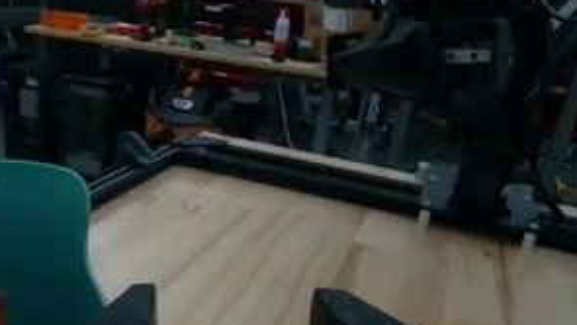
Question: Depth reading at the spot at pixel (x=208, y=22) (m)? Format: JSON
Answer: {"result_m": 3.44}

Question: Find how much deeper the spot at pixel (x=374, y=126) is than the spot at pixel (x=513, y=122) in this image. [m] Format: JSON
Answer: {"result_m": 2.64}

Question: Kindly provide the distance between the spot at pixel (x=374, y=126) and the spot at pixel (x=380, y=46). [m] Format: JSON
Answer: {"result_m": 2.79}

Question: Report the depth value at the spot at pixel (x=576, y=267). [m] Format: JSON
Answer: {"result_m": 0.67}

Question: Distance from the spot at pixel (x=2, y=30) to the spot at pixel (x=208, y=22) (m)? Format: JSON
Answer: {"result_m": 1.36}

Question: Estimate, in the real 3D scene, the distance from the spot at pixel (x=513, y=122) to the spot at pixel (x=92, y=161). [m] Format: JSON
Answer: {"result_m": 2.44}

